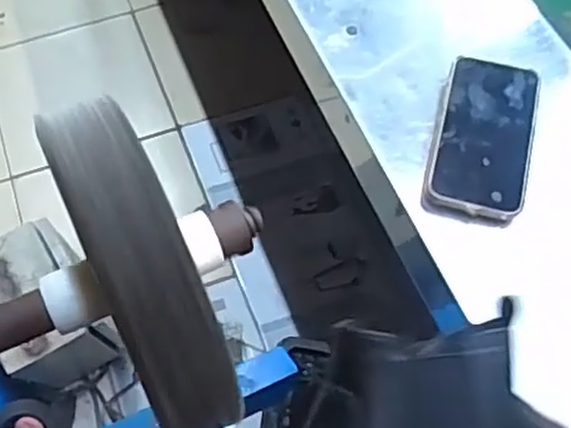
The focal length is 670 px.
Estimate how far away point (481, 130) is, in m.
0.59
